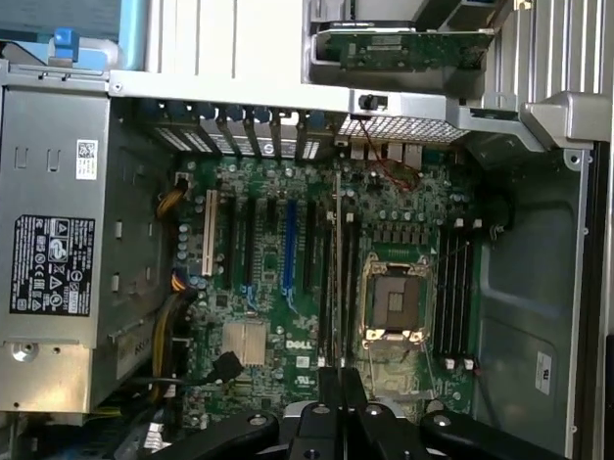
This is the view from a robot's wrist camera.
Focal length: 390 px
please estimate depth for the motherboard at pixel [290, 329]
A: 40.3 cm
B: 9.9 cm
C: 20.0 cm
D: 81.4 cm
A
how far away is the motherboard at pixel [290, 329] from pixel [544, 296]
A: 10.8 cm
B: 4.9 cm
C: 23.6 cm
D: 2.2 cm
C
Is pixel [544, 296] more than 50 cm from where the picture was taken?
A: Yes
B: No
B
Would you say pixel [393, 327] or pixel [224, 355] is farther from the camera?
A: pixel [393, 327]
B: pixel [224, 355]
A
I want to know how far pixel [502, 108] is from pixel [99, 76].
A: 27.9 cm
B: 17.5 cm
A
Roughly how far is pixel [405, 77] from pixel [393, 327] in the actual scene?
A: 15.3 cm
B: 47.6 cm
C: 8.7 cm
D: 27.0 cm
D
Measured from the camera, is pixel [405, 77] farther than pixel [72, 176]?
A: No
B: Yes
B
How far from the camera would you say pixel [502, 108] is?
A: 27.9 cm
B: 55.4 cm
A
